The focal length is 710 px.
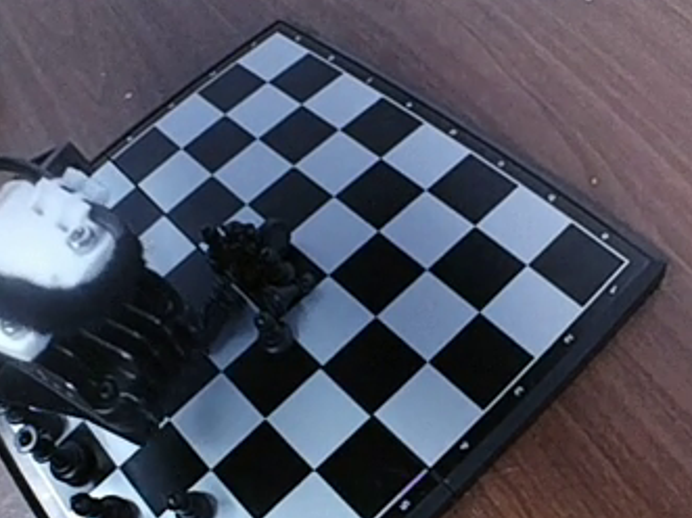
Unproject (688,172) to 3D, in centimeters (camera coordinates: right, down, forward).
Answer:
(17.6, -4.8, 33.7)

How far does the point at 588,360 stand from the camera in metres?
0.289

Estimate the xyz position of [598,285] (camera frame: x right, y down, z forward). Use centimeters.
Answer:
(11.0, 1.0, 29.5)

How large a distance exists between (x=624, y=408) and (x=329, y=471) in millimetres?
127

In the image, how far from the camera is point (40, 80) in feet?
1.586

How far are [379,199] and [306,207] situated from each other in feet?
0.118

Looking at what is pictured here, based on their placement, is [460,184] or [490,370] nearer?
[490,370]

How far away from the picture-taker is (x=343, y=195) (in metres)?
0.345

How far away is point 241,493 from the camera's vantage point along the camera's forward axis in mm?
274

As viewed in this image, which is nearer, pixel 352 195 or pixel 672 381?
pixel 672 381

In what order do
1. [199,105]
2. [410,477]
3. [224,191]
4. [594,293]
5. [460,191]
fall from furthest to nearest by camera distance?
1. [199,105]
2. [224,191]
3. [460,191]
4. [594,293]
5. [410,477]

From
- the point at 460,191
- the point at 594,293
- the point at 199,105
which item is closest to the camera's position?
the point at 594,293

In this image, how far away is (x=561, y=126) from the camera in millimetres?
367

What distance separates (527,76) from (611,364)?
18.1cm

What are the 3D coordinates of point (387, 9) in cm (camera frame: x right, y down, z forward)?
(2.6, -16.3, 44.5)

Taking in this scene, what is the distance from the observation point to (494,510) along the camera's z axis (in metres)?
0.268

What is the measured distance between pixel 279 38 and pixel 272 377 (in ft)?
0.731

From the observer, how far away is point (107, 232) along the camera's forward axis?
6.43 inches

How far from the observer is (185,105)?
40.6 cm

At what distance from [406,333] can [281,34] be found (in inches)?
8.75

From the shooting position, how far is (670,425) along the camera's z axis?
0.271 m

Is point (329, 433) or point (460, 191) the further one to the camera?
point (460, 191)

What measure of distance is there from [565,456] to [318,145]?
19.8 centimetres
